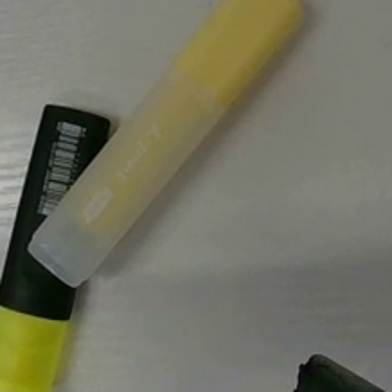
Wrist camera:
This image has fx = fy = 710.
Q1. I need to know: is the peach marker at (166, 123) over 300 mm from the camera?
A1. No.

Q2. the depth at the spot at (153, 85), in mm?
A2. 252 mm.

Q3. Distance from the peach marker at (166, 123) to the yellow-black highlighter at (31, 276), in mm?
A3. 70 mm.

Q4. What is the depth value of the yellow-black highlighter at (31, 276), in mm?
A4. 241 mm.

